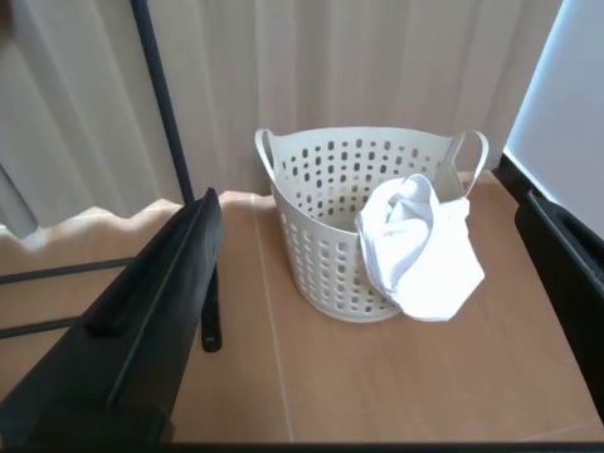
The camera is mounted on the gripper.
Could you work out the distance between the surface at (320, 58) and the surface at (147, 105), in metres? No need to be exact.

0.44 m

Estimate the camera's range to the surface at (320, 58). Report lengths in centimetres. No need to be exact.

101 cm

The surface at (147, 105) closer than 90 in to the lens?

yep

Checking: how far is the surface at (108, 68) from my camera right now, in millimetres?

976 mm

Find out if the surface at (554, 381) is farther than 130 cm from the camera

nope

